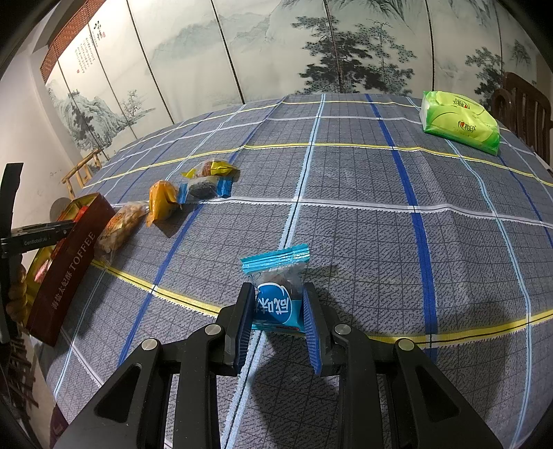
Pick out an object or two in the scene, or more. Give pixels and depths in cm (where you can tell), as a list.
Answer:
- small blue snack packet (277, 294): 10.7 cm
- green tissue pack (460, 121)

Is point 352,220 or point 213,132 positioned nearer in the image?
point 352,220

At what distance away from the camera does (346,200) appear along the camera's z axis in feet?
0.574

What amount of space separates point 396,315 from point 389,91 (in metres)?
1.042

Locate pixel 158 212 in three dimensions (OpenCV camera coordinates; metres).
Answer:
(-0.118, -0.021, 0.187)

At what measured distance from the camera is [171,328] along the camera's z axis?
130mm

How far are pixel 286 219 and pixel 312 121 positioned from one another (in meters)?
0.219

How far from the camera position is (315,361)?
7.2 centimetres

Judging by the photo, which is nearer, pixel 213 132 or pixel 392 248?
pixel 392 248

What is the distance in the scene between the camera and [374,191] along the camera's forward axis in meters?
0.175

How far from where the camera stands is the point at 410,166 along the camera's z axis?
0.620ft

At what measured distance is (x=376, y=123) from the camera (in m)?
0.269

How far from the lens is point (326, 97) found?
0.400m

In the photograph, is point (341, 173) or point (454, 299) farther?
point (341, 173)

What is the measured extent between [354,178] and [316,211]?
0.058 meters

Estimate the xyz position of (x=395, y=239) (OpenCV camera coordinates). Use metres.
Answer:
(0.087, 0.004, 0.139)

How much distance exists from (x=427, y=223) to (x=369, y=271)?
69 mm

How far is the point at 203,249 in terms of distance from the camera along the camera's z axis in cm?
17.3
